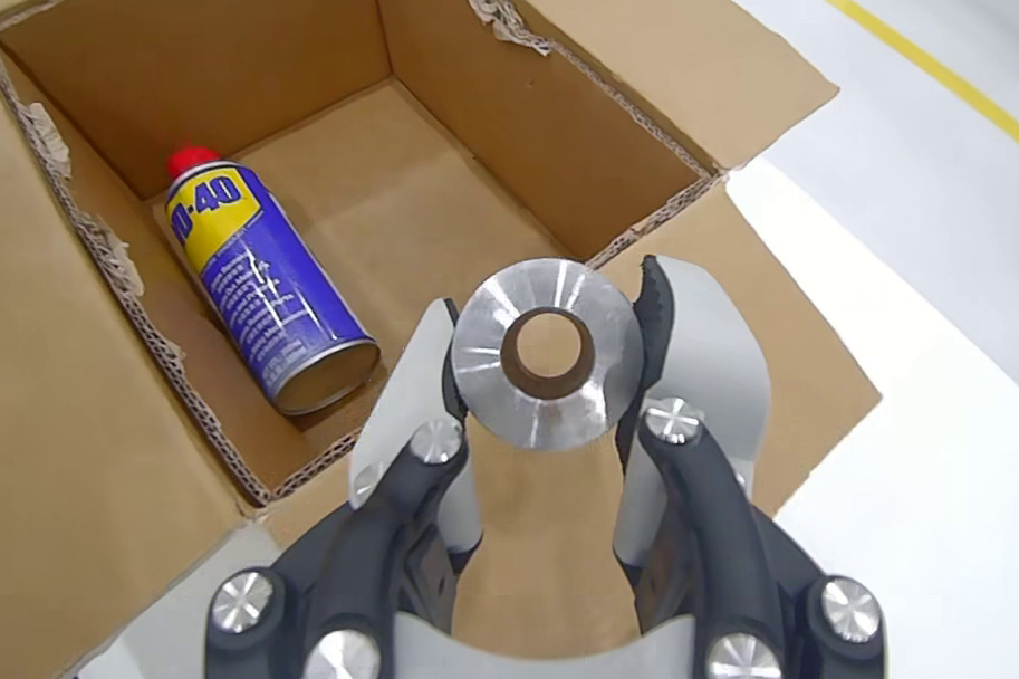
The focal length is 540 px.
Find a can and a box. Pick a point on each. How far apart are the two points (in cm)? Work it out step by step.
Can: pixel (263, 271), depth ≈ 30.1 cm
Box: pixel (317, 7), depth ≈ 36.6 cm
Difference in the image plane ≈ 19.0 cm
Depth difference = 36.6 − 30.1 = 6.5 cm
Total distance = √(difference in the image plane² + depth difference²) = √(19.0² + 6.5²) = 20.1 cm
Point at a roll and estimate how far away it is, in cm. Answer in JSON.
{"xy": [587, 398], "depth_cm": 10.6}
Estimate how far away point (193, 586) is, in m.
0.297
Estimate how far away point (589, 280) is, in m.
0.111
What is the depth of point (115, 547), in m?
0.167
